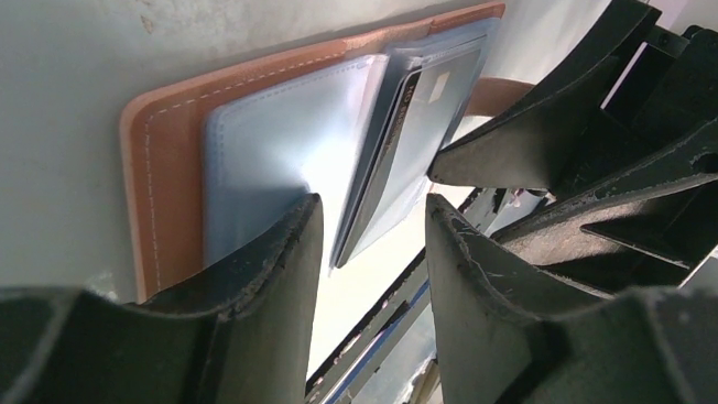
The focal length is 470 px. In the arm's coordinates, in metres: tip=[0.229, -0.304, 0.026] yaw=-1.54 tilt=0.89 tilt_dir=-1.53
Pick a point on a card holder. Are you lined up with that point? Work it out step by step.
Card holder: pixel (165, 115)
Going straight down, the gripper lands at: (342, 181)
Gap right in the image ≈ -0.041 m
Gap up in the image ≈ 0.063 m
Image right, in the arm's axes = (cos(yaw), sin(yaw)) = (cos(-1.54), sin(-1.54)) = (0.031, -1.000)
Image up, in the arm's axes = (-sin(yaw), cos(yaw)) = (1.000, 0.031)
Move = gap right × image right + gap up × image up = -0.041 × (0.031, -1.000) + 0.063 × (1.000, 0.031) = (0.062, 0.043) m
New position = tip + move = (0.229, -0.304) + (0.062, 0.043) = (0.291, -0.261) m
Length of the move = √(0.062² + 0.043²) = 0.075 m
Lined up (within 0.02 m)? 0.075 ≥ 0.02, so no
